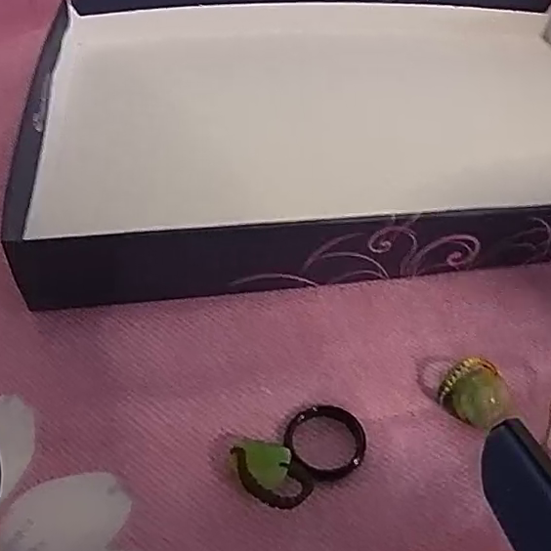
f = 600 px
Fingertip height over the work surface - 2.8cm
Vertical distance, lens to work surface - 14.8cm
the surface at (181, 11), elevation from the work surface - 1.6cm
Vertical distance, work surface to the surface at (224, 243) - 2.3cm
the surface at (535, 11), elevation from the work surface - 1.9cm
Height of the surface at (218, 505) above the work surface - 0.0cm
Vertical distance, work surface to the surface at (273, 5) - 1.7cm
